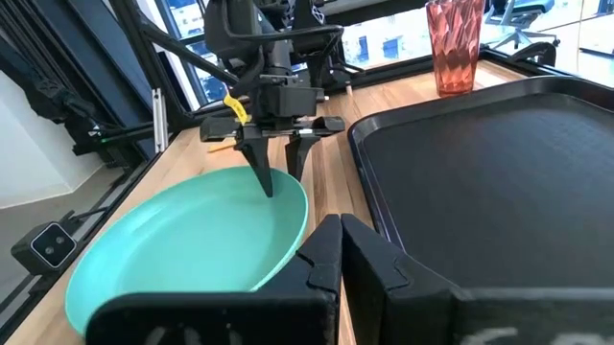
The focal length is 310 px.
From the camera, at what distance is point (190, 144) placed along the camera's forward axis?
0.669 meters

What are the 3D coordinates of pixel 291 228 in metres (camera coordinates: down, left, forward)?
(0.059, 0.022, 0.332)

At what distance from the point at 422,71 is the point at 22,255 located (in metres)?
0.767

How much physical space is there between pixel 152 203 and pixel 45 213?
288.8 cm

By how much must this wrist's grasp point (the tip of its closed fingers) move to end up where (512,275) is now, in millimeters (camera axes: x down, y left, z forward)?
(62, -147, 132)

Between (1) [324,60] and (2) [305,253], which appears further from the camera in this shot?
(1) [324,60]

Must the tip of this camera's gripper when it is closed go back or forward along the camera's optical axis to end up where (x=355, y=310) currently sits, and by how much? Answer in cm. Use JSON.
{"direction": "back", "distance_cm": 2.6}

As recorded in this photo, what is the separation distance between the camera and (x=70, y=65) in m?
2.157

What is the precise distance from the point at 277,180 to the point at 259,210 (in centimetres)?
4.4

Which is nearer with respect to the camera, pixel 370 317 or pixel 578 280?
pixel 370 317

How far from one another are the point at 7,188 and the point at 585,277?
3684mm

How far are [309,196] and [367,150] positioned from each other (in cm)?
12.3

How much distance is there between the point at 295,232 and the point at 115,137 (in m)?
0.725

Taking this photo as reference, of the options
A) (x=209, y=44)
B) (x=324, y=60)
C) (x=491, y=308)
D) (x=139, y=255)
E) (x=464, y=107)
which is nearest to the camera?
(x=491, y=308)

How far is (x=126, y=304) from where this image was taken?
34mm

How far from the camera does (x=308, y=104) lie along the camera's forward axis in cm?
34.4

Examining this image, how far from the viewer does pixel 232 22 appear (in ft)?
1.017

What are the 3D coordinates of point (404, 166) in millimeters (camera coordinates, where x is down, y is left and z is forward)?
(-9, -121, 407)

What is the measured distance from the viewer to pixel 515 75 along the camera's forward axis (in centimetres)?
57.8

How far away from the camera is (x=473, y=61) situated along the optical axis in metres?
0.528

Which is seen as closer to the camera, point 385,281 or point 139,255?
point 385,281

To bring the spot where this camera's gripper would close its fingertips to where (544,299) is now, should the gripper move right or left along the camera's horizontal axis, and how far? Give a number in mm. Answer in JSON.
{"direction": "right", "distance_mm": 16}

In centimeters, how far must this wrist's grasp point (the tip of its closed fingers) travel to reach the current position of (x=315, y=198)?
28.7

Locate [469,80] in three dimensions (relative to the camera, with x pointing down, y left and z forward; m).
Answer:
(-0.163, -0.278, 0.544)

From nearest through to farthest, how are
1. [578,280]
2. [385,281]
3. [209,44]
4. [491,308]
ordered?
[491,308] → [385,281] → [578,280] → [209,44]

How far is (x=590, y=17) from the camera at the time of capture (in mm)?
3026

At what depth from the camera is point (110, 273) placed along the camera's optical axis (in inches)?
13.38
